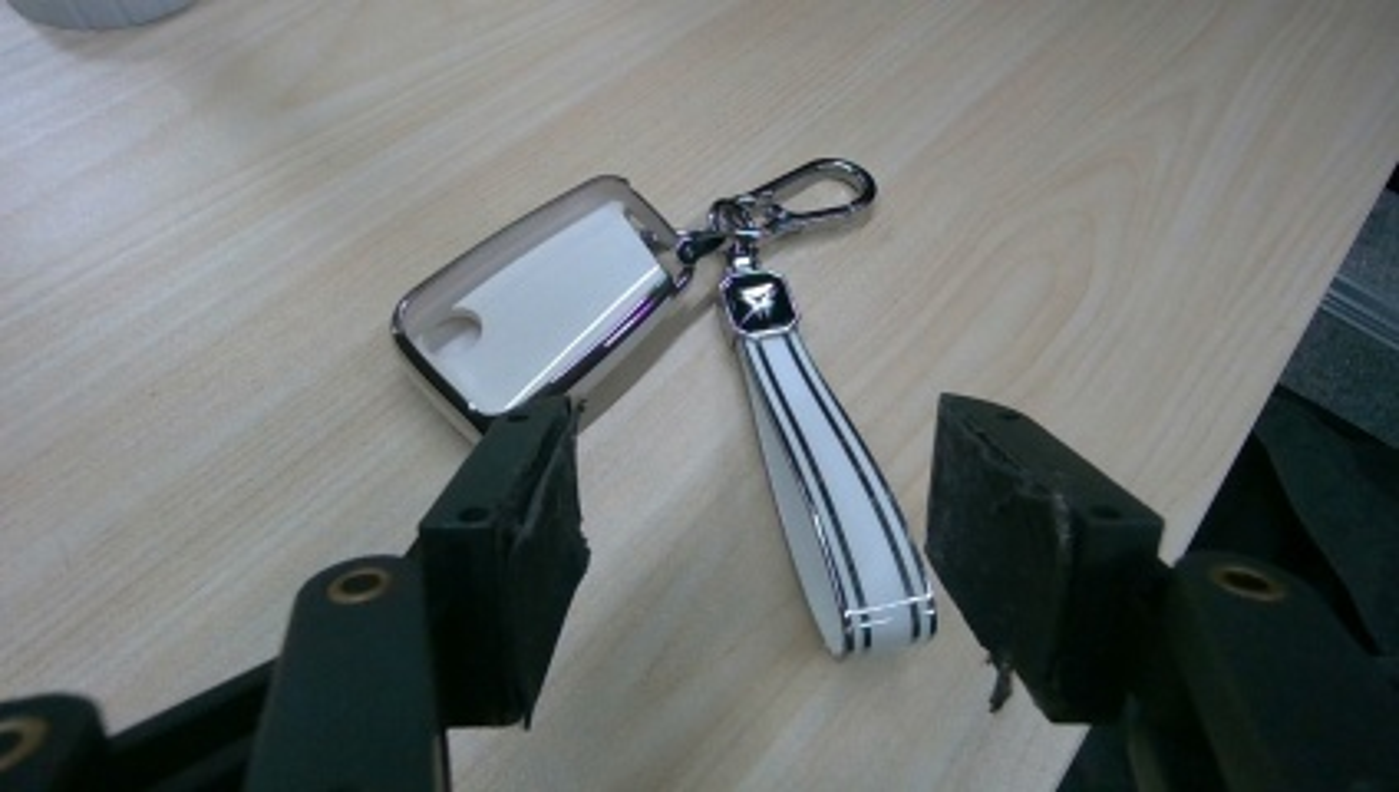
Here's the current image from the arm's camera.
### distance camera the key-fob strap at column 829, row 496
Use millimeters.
132 millimeters.

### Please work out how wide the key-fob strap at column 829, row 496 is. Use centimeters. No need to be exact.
2 centimeters.

